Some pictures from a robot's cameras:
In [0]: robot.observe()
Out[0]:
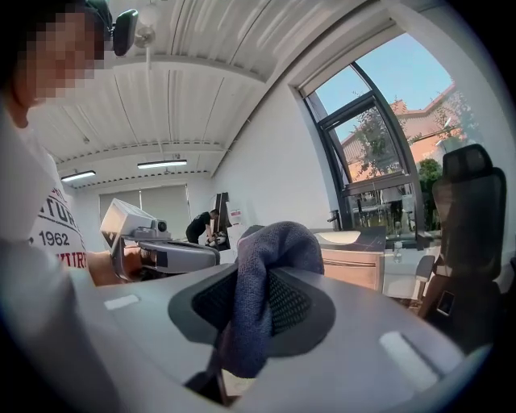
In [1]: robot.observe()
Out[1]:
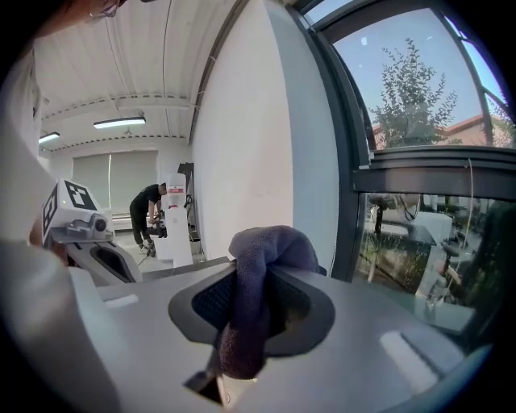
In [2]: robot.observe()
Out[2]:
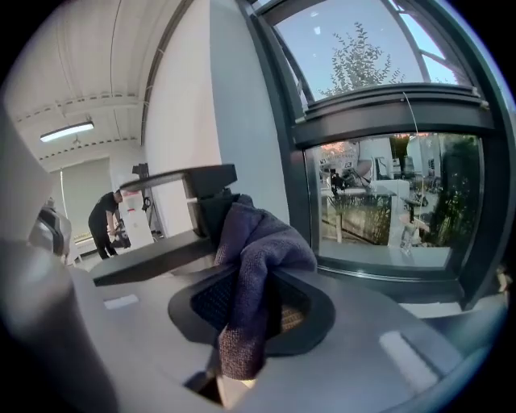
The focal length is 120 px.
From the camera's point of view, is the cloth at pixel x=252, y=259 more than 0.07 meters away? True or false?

true

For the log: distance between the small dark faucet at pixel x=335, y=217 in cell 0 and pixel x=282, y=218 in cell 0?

0.83 meters

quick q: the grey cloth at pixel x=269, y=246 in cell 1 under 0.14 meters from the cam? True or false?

true

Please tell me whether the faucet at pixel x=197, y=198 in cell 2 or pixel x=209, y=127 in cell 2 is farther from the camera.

pixel x=209, y=127 in cell 2

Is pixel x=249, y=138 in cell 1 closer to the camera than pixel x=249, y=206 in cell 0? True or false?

true

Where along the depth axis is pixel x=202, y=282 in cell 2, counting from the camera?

0.07 meters

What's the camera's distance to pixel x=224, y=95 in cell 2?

0.22 meters

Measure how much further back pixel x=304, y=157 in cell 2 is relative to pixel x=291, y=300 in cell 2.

0.38 meters

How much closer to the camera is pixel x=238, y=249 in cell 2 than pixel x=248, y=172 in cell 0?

2.33 meters

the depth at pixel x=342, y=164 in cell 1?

0.33 meters

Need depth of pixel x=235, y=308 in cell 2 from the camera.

0.08 meters

